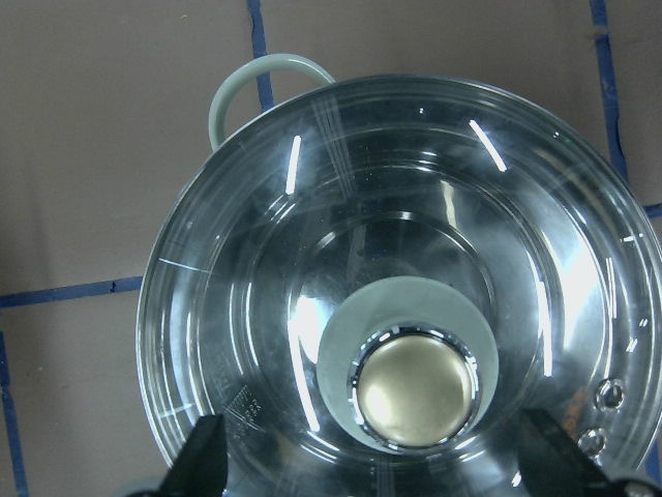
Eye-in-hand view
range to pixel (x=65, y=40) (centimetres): 36.5
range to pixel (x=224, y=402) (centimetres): 24.9
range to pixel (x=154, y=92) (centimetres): 36.1
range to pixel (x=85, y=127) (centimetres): 36.6
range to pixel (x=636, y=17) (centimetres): 33.1
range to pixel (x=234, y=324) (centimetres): 25.9
